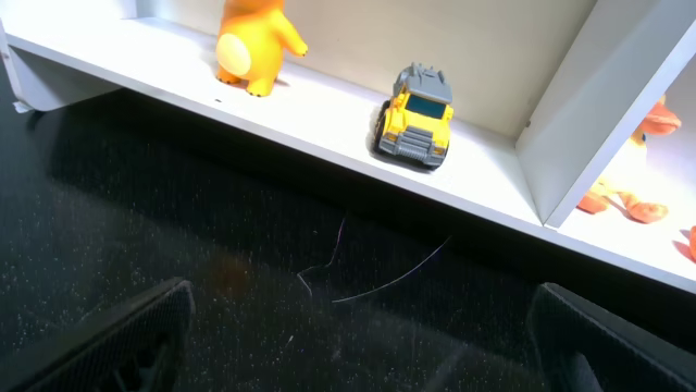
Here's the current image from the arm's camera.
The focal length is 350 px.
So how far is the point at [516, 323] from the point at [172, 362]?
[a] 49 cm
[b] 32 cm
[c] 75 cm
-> [b] 32 cm
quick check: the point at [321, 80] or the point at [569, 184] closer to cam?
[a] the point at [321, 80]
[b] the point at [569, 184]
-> [b] the point at [569, 184]
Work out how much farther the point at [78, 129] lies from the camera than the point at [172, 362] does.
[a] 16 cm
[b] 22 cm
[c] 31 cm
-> [c] 31 cm
